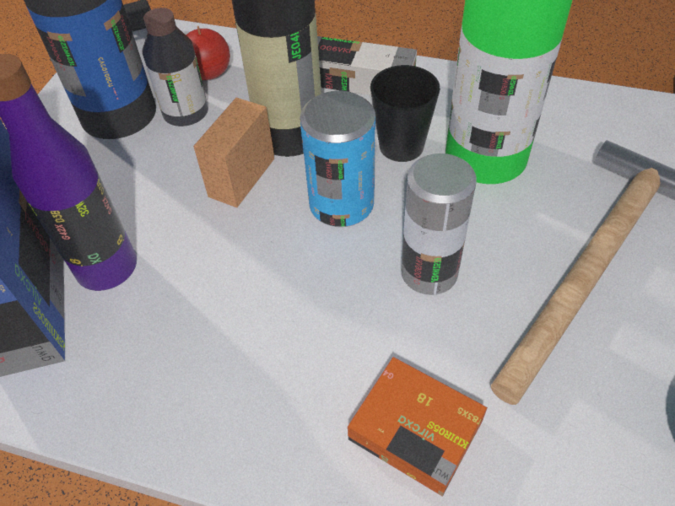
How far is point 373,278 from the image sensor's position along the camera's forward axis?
24.16 inches

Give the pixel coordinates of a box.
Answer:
[417,425]

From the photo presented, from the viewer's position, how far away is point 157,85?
70.8 cm

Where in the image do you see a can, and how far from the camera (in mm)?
[436, 222], 513 mm

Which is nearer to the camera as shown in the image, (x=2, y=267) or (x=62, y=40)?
(x=2, y=267)

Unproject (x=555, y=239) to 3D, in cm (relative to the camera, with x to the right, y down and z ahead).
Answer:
(21.0, -1.3, 63.4)

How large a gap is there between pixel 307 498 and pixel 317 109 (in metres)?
0.32

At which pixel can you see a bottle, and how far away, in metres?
(173, 70), 0.688 metres

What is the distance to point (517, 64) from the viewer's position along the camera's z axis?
0.56 m

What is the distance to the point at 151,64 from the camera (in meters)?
0.69

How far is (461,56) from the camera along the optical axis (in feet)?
1.96

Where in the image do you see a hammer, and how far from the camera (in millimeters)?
(585, 266), 582 millimeters

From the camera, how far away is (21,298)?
50.3cm

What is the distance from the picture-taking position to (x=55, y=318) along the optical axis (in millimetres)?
572

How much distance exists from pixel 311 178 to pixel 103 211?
0.608 feet

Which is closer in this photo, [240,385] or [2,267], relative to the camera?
[2,267]

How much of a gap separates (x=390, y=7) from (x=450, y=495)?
1.93 meters

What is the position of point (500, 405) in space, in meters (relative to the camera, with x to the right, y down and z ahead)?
(0.133, 0.124, 0.534)

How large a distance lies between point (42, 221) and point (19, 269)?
4.8cm

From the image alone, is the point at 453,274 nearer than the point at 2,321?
No

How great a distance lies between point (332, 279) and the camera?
615mm
